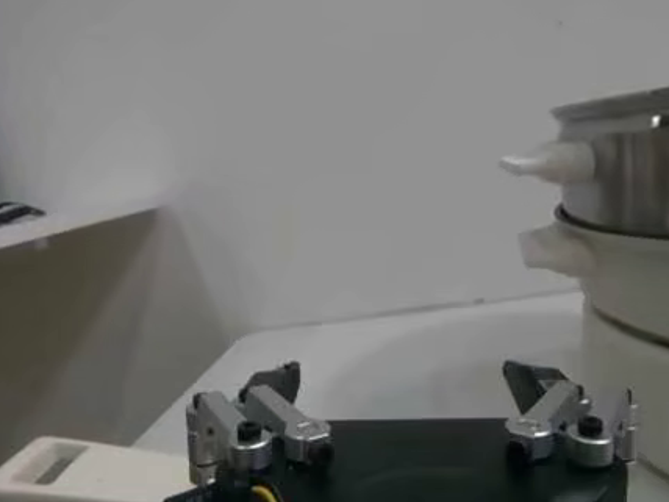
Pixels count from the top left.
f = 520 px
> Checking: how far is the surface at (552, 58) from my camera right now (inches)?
Roughly 22.7 in
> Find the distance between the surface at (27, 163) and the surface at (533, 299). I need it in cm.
Roughly 71.4 cm
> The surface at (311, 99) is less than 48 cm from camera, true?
No
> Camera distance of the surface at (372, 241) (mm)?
Roughly 673 mm
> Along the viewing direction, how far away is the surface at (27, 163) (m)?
Roughly 0.748 m
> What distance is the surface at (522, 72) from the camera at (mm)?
Roughly 586 mm
